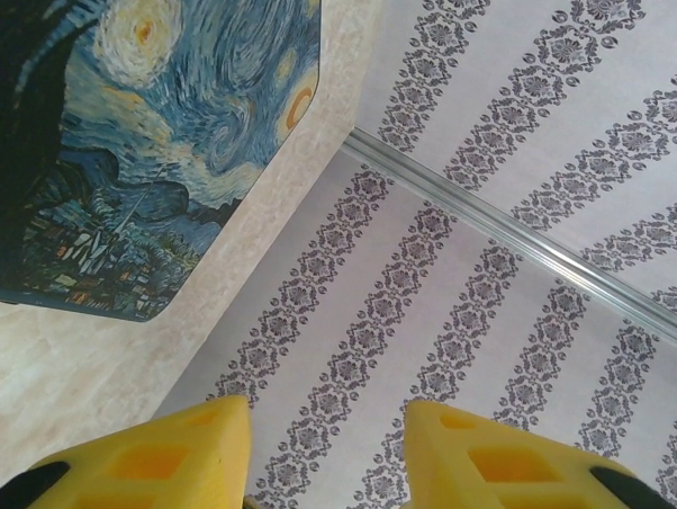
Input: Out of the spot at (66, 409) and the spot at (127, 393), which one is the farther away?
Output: The spot at (127, 393).
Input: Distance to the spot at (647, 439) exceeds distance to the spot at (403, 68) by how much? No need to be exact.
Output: 103 mm.
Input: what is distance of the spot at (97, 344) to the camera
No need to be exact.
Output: 315 mm.
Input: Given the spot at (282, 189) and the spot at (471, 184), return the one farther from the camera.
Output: The spot at (471, 184).
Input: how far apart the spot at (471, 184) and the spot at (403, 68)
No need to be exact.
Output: 242 mm.
